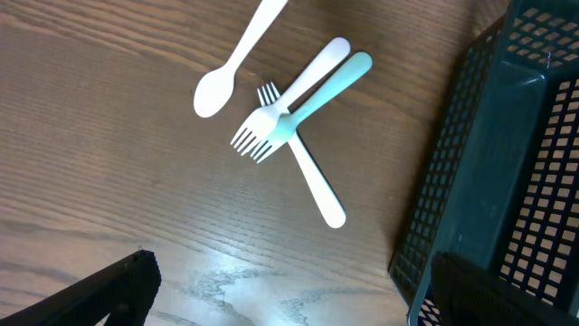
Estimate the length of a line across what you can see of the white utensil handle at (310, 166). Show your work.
Physical span ~ 10.7 cm
Opposite edges: (294, 134), (340, 226)
Span in the image = sqrt((340 - 294)**2 + (226 - 134)**2) = 103 px
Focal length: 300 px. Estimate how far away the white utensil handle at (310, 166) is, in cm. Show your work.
Distance from the camera = focal length * physical span / span in the image = 300 * 10.7 / 103 = 31.2 cm
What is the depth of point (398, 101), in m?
0.309
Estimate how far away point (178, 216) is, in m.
0.297
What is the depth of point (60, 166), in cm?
29.0
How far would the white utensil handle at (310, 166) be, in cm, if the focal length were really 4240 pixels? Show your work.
Distance from the camera = focal length * physical span / span in the image = 4240 * 10.7 / 103 = 440.5 cm
